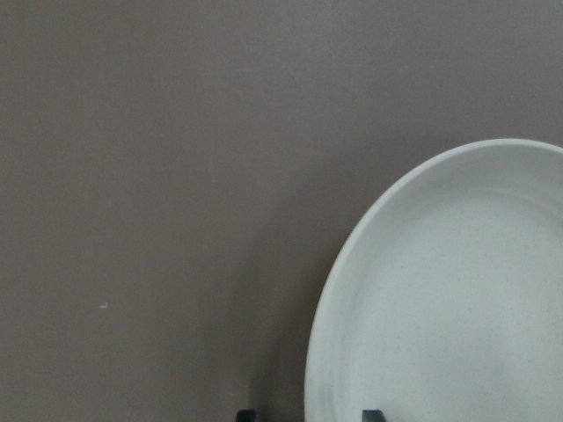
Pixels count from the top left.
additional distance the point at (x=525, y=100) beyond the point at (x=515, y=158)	0.044 metres
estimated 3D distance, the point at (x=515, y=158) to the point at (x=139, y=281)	0.164 metres
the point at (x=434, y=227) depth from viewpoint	0.181 metres
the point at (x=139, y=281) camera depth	0.156 metres
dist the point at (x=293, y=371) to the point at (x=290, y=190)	0.076 metres
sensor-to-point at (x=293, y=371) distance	0.169 metres
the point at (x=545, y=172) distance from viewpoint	0.181 metres
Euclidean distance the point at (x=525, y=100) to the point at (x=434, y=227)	0.101 metres
